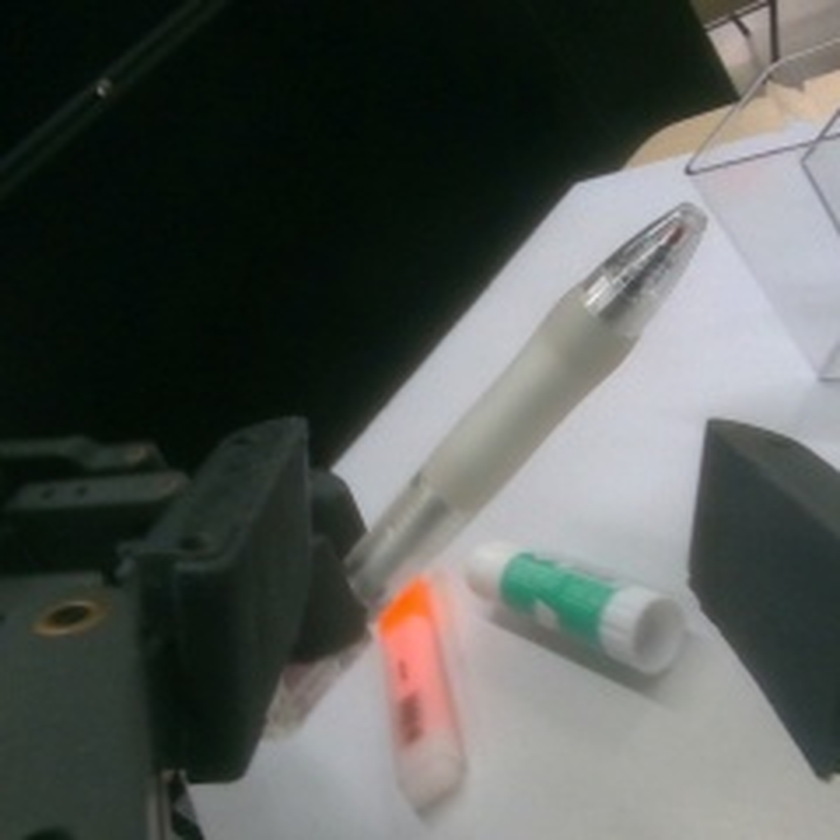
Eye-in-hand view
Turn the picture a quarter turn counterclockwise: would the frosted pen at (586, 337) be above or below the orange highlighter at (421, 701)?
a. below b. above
b.
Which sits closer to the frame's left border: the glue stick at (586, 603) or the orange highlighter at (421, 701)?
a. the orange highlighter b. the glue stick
a.
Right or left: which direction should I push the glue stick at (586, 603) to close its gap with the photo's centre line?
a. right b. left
b.
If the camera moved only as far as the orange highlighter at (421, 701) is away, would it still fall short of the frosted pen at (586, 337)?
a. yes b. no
b.
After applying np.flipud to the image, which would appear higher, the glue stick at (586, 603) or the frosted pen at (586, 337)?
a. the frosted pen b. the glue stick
b.
